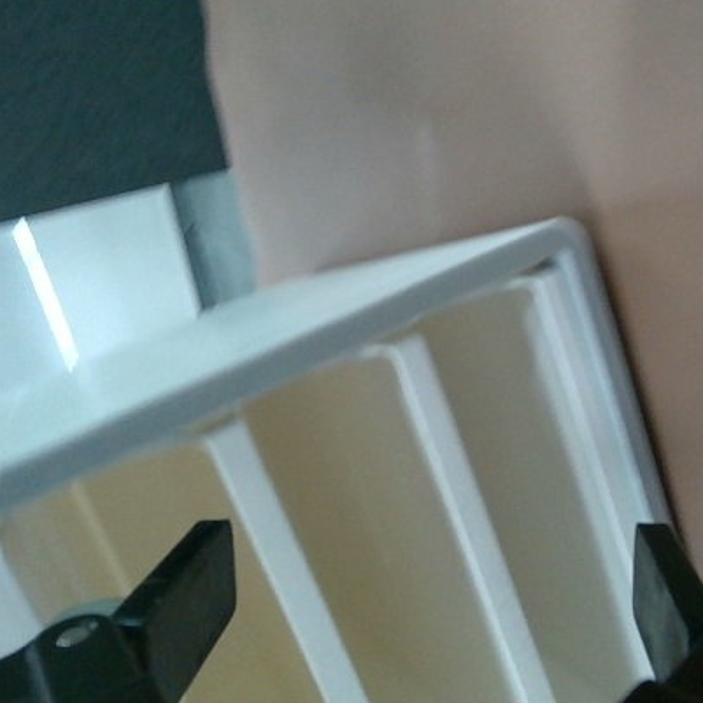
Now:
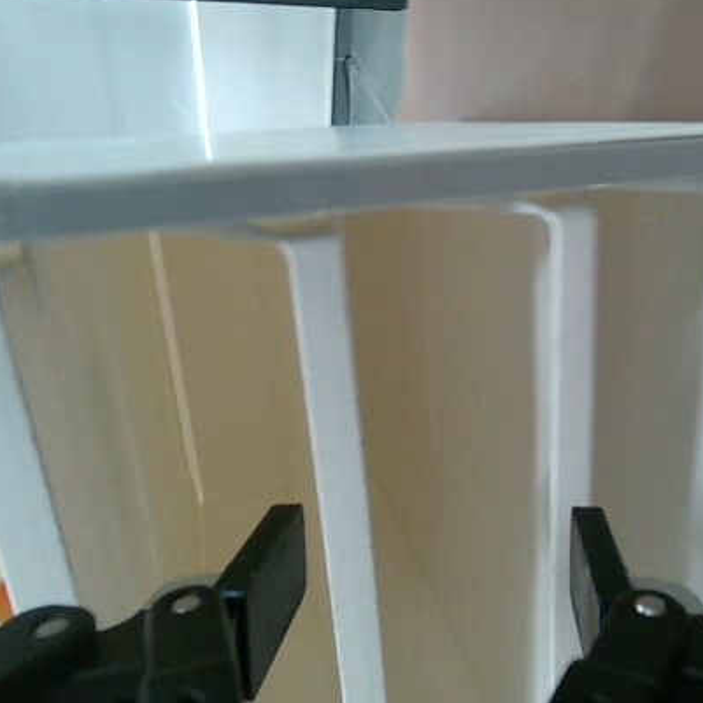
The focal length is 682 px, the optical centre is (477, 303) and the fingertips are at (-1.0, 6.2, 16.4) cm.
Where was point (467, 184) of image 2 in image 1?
[323, 352]
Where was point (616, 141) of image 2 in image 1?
[421, 281]
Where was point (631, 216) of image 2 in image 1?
[452, 327]
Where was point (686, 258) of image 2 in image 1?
[510, 336]
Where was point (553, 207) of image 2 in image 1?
[392, 342]
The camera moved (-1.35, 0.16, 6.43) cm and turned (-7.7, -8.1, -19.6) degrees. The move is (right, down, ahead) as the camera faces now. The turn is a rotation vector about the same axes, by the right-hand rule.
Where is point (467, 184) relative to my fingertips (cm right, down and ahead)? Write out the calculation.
Match in image 1: (323, 352)
Lens distortion: small
Without the rotation = (323, 352) rotated by (7.7, 8.1, 19.6) degrees = (428, 224)
Parallax in y = 224 − 184 = 40 px
Pixels from centre = 224 − 303 = -79 px
Depth = (focal length × move down − pixels from centre × move ahead) / parallax = (682 × 0.16 − (-79) × 6.43) / 40 = (109.12 − (-507.97)) / 40 = 617.09 / 40 = 15.4 cm
Right of the camera = (x − centre x) × depth / focal length = (467 − 477) × 15.4 / 682 = -0.2 cm
Down from the camera = (y − centre y) × depth / focal length = (184 − 303) × 15.4 / 682 = -2.7 cm
Offset = (right, down, depth) − fingertips = (-0.2, -2.7, 15.4) − (-1.0, 6.2, 16.4) = (0.8, -8.9, -1.0) cm
Between the fingers? no
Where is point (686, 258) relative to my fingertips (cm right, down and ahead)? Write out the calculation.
Match in image 1: (510, 336)
Lens distortion: small
Without the rotation = (510, 336) rotated by (7.7, 8.1, 19.6) degrees = (609, 272)
Parallax in x = 609 − 686 = -77 px
Pixels from centre = 609 − 477 = 132 px
Depth = (focal length × move right − pixels from centre × move ahead) / parallax = (682 × (-1.35) − 132 × 6.43) / (-77) = (-920.7 − 848.76) / (-77) = -1769.46 / (-77) = 23.0 cm
Right of the camera = (x − centre x) × depth / focal length = (686 − 477) × 23.0 / 682 = 7.0 cm
Down from the camera = (y − centre y) × depth / focal length = (258 − 303) × 23.0 / 682 = -1.5 cm
Offset = (right, down, depth) − fingertips = (7.0, -1.5, 23.0) − (-1.0, 6.2, 16.4) = (8.0, -7.7, 6.6) cm
Between the fingers? no
